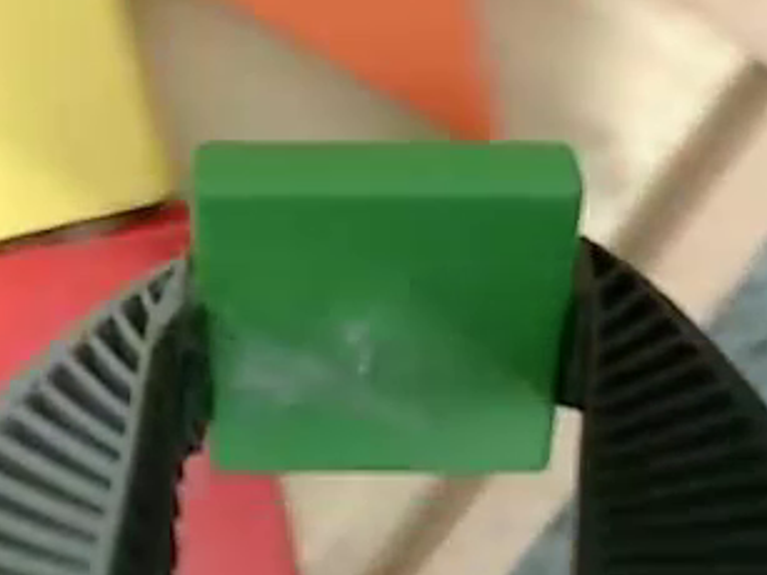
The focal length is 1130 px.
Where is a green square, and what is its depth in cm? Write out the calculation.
Position in the image: (383, 283)
Endpoints: (206, 308), (565, 308)
Apparent size = 565 − 206 = 359 px
True size ≈ 3.6 cm
Distance from the camera = focal length × true size / apparent size = 1130 × 3.6 / 359 = 11.3 cm
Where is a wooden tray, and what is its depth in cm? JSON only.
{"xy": [705, 76], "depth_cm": 12.6}
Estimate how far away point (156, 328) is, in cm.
10.9
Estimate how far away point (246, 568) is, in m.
0.146
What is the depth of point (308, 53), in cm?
12.8
